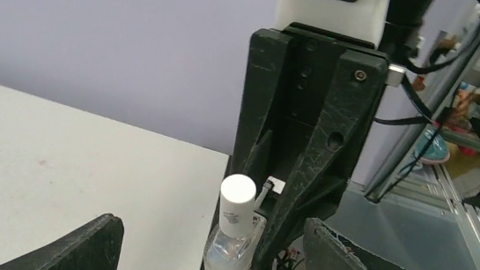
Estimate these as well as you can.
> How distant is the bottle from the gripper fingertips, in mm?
Around 34mm.
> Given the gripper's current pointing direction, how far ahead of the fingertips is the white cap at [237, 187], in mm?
Around 21mm.
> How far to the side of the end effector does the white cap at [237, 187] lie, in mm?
Right by 11mm.
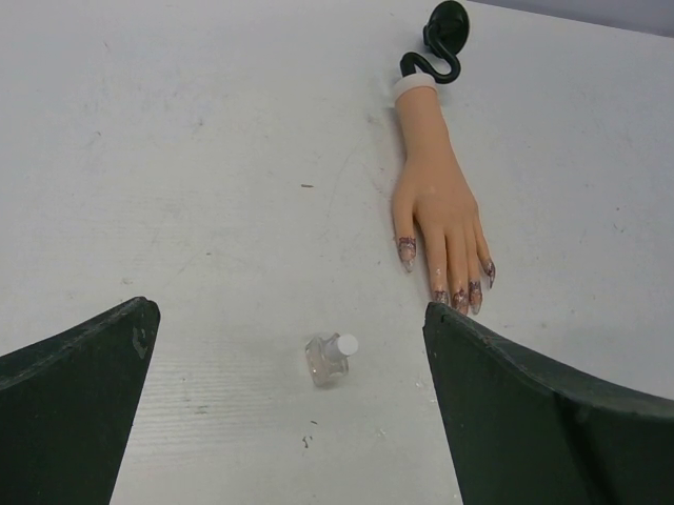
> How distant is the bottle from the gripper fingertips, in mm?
Around 190mm.
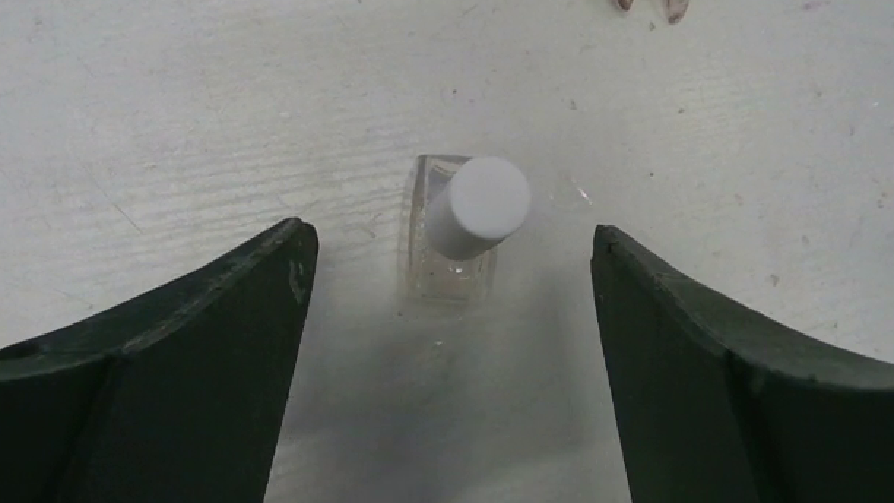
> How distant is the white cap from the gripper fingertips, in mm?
Around 38mm.
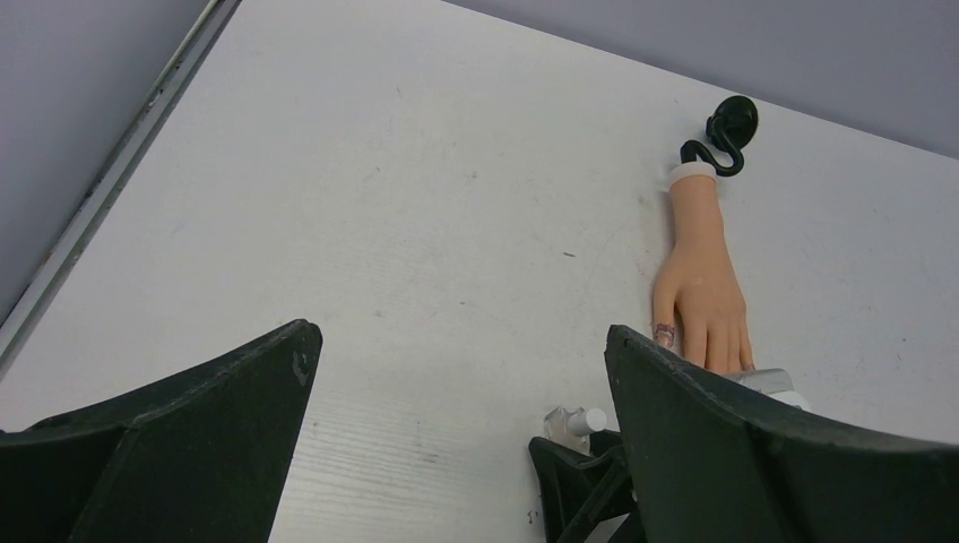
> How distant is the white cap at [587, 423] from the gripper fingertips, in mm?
Around 207mm.
